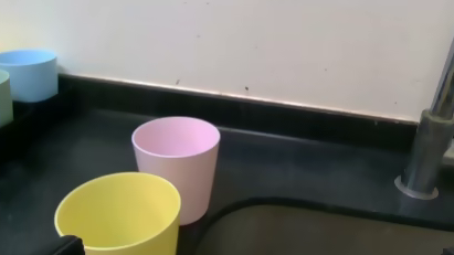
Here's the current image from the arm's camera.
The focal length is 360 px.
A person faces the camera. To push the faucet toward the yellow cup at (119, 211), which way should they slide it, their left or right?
Right

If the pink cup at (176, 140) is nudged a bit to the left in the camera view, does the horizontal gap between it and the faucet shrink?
No

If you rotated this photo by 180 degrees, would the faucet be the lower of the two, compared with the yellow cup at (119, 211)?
Yes

